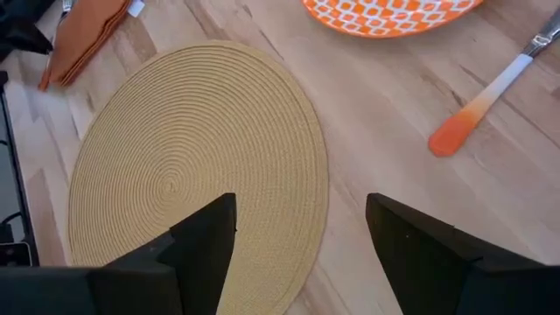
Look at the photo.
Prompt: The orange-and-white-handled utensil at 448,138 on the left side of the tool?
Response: No

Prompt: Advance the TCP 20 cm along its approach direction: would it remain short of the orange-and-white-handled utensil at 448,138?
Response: No

